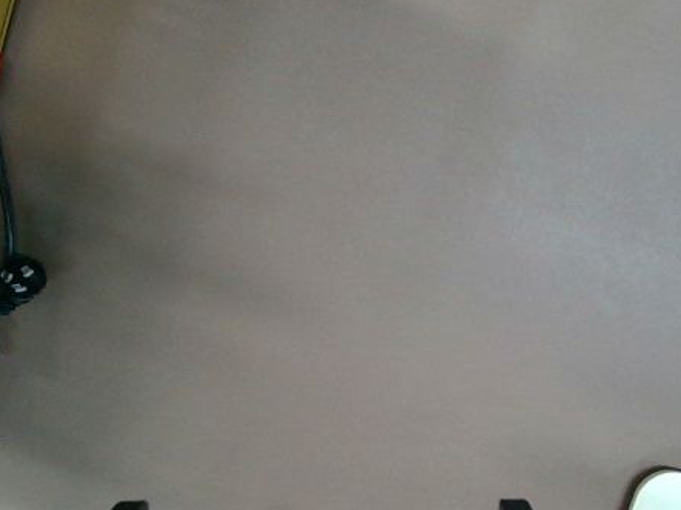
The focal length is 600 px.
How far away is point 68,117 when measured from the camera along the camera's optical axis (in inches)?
20.98

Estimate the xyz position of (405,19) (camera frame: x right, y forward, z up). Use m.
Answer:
(0.053, 0.494, 0.191)

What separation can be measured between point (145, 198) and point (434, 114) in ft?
0.84

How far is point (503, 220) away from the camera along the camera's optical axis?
1.645 feet

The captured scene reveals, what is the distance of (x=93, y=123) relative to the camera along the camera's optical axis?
531mm

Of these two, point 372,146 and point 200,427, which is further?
point 200,427

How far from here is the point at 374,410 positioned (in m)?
0.53

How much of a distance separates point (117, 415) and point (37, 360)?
0.09 m

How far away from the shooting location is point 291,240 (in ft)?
1.72

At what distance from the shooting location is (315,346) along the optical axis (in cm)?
53.1

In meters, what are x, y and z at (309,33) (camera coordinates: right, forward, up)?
(-0.024, 0.504, 0.181)

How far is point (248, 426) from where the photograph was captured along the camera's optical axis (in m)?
0.55

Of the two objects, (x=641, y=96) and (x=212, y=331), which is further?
(x=212, y=331)

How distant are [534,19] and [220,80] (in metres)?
0.26

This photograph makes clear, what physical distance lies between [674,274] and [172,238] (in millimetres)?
435

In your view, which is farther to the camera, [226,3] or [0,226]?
[0,226]

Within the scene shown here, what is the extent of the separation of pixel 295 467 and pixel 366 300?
0.565ft

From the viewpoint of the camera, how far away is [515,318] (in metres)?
0.51

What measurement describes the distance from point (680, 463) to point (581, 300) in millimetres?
179

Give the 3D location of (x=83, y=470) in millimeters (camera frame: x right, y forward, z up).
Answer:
(-241, 572, -205)

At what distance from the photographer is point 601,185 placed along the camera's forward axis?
488mm
